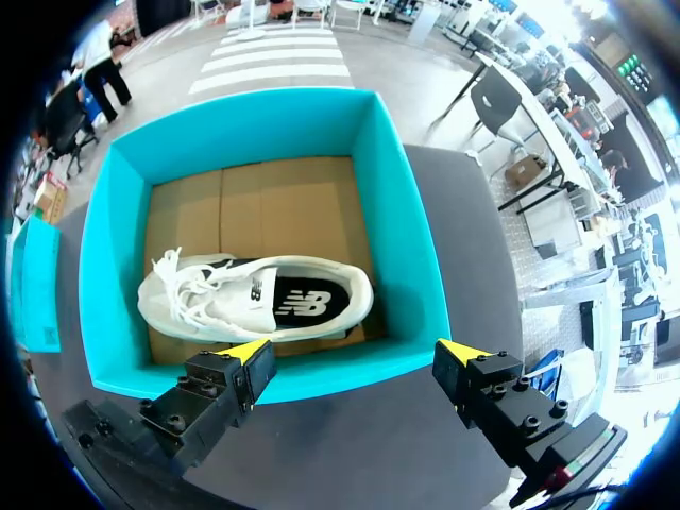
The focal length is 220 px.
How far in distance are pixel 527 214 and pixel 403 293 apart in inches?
79.79

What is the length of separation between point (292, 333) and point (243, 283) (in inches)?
2.39

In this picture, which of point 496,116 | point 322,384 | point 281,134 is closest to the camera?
point 322,384

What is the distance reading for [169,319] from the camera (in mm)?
169

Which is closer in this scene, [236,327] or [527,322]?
[236,327]

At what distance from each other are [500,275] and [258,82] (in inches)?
80.79

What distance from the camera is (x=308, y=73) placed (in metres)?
1.39

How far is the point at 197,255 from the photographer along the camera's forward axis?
0.831 ft

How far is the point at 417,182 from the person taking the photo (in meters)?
0.37

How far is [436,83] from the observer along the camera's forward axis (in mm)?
1768

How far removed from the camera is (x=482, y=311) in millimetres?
349

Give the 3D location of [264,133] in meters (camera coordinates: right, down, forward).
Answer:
(-0.121, -0.171, 0.246)

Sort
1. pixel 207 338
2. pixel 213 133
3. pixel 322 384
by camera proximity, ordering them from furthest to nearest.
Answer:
1. pixel 213 133
2. pixel 207 338
3. pixel 322 384

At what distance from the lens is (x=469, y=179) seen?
414 mm

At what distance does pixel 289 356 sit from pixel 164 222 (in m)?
0.28

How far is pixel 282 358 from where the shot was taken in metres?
0.25

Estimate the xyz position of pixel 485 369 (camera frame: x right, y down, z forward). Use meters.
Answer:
(0.046, 0.038, 0.063)

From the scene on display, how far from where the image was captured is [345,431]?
0.25m

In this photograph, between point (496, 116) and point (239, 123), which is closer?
point (239, 123)

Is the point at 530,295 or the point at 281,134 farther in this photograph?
the point at 530,295

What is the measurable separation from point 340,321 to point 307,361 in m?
0.08

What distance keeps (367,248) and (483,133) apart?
2.30 m

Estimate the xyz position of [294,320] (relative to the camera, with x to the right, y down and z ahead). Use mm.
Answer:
(-64, 62, 225)
